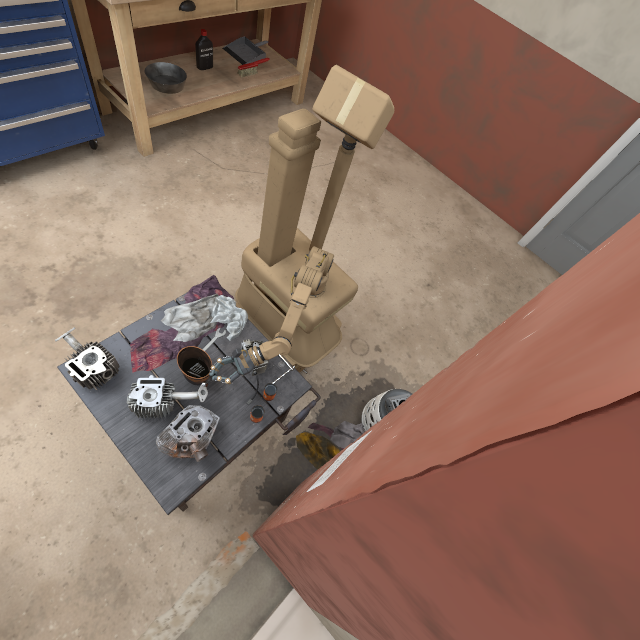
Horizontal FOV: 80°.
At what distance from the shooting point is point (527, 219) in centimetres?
279.4

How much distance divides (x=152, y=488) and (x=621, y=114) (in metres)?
2.931

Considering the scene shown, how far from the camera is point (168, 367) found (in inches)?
51.38

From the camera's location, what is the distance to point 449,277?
247.4 cm

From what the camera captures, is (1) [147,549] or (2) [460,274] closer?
(1) [147,549]

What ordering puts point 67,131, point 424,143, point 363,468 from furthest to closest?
point 424,143, point 67,131, point 363,468

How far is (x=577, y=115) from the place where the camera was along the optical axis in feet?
7.439

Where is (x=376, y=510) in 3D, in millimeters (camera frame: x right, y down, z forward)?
(49, 167, 330)

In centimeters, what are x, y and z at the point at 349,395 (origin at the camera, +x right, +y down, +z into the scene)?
(14.8, 37.9, 189.2)

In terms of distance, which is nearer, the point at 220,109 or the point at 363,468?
the point at 363,468

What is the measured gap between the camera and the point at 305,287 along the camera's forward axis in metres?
1.126

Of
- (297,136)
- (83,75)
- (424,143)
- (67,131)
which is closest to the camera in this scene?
(297,136)

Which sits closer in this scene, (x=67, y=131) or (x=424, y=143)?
(x=67, y=131)

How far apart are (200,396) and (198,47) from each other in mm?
2447

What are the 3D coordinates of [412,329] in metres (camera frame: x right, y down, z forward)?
(0.537, 0.055, 2.190)

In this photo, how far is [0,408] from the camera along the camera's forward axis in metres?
1.524

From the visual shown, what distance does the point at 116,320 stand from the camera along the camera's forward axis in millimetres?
1820

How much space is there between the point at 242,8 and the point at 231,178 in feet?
3.068

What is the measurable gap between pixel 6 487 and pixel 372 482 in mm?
1689

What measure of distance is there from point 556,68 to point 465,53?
586mm

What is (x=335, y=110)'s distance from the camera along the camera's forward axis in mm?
1005

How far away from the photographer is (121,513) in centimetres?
143.7

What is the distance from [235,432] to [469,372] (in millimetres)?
1024
